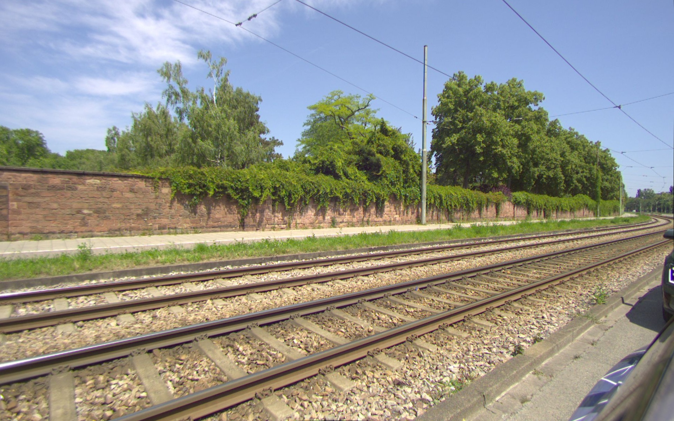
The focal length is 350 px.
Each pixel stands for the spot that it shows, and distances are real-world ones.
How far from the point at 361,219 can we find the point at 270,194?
635 centimetres

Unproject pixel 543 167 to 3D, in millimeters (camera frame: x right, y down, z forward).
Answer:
(30494, -5380, 50311)

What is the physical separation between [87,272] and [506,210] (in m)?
35.0

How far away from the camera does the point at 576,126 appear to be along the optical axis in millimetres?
60758

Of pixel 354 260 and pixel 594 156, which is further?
pixel 594 156

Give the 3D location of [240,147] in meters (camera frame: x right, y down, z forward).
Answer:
(-7.83, -4.87, 29.75)

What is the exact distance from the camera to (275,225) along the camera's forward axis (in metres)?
15.9

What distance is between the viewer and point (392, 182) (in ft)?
70.5

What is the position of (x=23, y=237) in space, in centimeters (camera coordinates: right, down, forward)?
(-924, 90, 1042)

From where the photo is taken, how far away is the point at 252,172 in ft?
50.1

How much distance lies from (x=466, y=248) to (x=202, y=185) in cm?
1041

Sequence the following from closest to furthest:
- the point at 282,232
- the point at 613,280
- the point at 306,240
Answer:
the point at 613,280 → the point at 306,240 → the point at 282,232

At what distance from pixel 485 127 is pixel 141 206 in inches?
1317

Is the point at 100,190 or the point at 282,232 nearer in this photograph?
the point at 100,190

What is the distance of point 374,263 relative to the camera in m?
9.58

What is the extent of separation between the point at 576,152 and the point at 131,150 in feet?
217

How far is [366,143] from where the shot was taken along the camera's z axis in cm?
2191

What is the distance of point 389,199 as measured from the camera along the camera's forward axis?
70.8 feet

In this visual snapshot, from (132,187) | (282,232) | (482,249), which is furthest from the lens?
(282,232)

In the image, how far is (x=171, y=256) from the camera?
25.6ft

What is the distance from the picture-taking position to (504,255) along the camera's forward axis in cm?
1145

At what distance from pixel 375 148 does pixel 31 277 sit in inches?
683

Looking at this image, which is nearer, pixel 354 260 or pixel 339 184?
pixel 354 260
